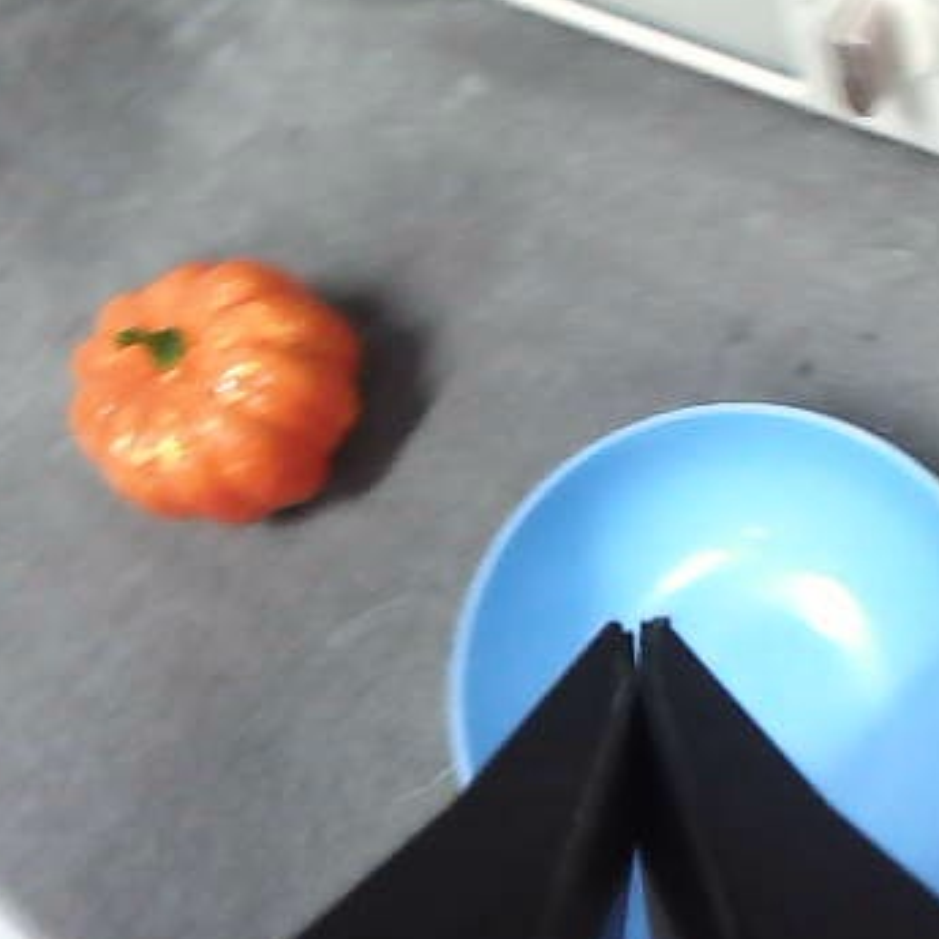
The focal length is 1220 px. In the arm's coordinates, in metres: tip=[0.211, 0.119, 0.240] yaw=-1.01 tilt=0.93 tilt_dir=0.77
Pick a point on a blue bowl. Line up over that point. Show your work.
Blue bowl: at (741, 660)
Going straight down, the gripper lands at: (857, 919)
Offset right in the image ≈ -0.025 m
Offset up in the image ≈ 0.064 m
Image right, in the arm's axes = (cos(yaw), sin(yaw)) = (cos(-1.01), sin(-1.01)) = (0.532, -0.847)
Image up, in the arm's axes = (-sin(yaw), cos(yaw)) = (0.847, 0.532)
Move = offset right × image right + offset up × image up = -0.025 × (0.532, -0.847) + 0.064 × (0.847, 0.532) = (0.041, 0.055) m
New position = tip + move = (0.211, 0.119) + (0.041, 0.055) = (0.252, 0.174) m
Distance to move = √(0.041² + 0.055²) = 0.069 m
Lined up to begin with (within 0.02 m)? 0.069 ≥ 0.02, so no
